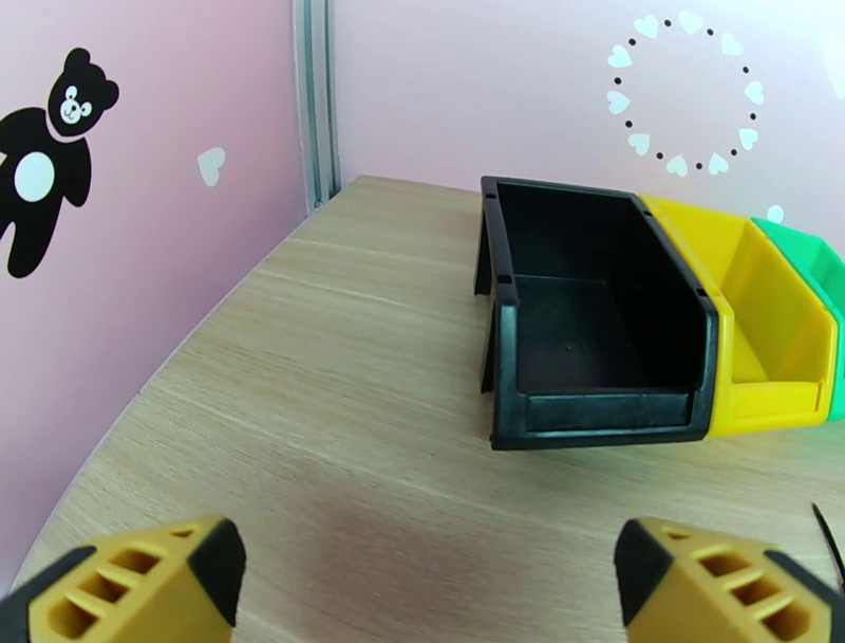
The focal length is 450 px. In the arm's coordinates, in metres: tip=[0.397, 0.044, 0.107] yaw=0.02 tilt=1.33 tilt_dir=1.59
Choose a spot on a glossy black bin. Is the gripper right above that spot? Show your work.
Glossy black bin: pixel (602, 343)
Going straight down, the gripper lands at: (425, 625)
Offset right in the image ≈ 0.120 m
Offset up in the image ≈ 0.174 m
Image right, in the arm's axes = (cos(yaw), sin(yaw)) = (cos(0.02), sin(0.02)) = (1.000, 0.020)
Image up, in the arm's axes = (-sin(yaw), cos(yaw)) = (-0.020, 1.000)
Move = offset right × image right + offset up × image up = 0.120 × (1.000, 0.020) + 0.174 × (-0.020, 1.000) = (0.117, 0.176) m
Goal = tip + move = (0.397, 0.044) + (0.117, 0.176) = (0.514, 0.220) m
Length of the move = √(0.117² + 0.176²) = 0.211 m
Lined up (within 0.02 m)? 0.211 ≥ 0.02, so no
